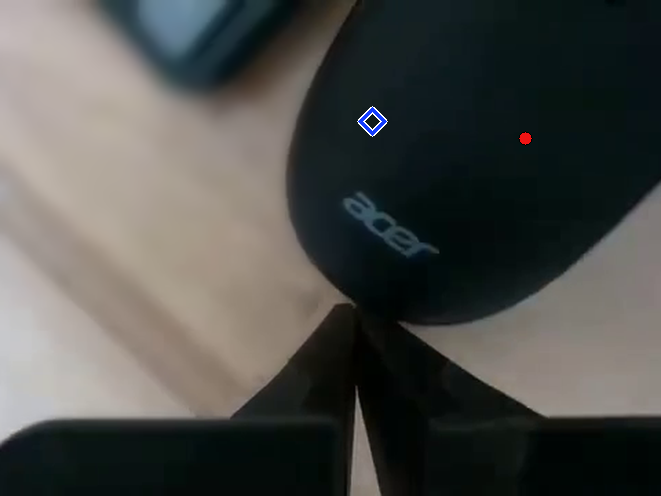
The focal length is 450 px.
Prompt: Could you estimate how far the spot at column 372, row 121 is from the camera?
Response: Approximately 78 millimetres.

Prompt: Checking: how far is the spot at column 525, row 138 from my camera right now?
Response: I'd say 70 millimetres.

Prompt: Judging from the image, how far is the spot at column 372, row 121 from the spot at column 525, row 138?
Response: Looks like 25 millimetres.

